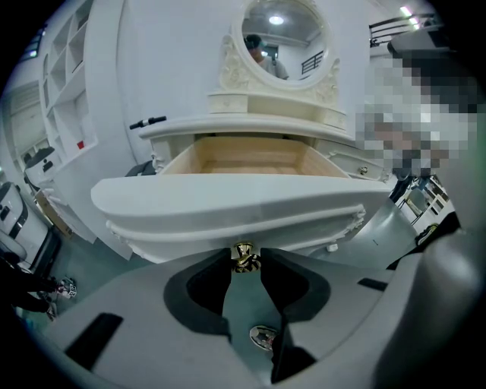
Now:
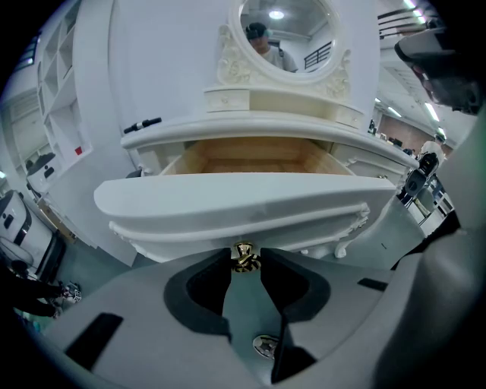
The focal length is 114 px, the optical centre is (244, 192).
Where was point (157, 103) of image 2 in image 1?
[163, 103]
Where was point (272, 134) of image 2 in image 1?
[265, 131]
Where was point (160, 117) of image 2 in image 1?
[165, 116]
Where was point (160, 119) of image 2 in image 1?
[165, 118]
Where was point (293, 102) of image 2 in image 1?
[286, 107]
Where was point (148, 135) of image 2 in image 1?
[166, 127]
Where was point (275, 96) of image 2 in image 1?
[270, 101]
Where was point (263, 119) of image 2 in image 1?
[257, 119]
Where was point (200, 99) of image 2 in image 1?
[203, 101]
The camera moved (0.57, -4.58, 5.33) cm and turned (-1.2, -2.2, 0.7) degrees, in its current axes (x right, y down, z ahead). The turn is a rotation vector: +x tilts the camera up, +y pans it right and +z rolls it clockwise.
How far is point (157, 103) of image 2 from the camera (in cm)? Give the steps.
Same point in image 1: (163, 103)
Lens distortion: too large to triangulate
Estimated depth ≈ 42.8 cm
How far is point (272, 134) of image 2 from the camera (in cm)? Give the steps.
Same point in image 1: (265, 131)
Lens distortion: too large to triangulate
Estimated depth ≈ 17.5 cm
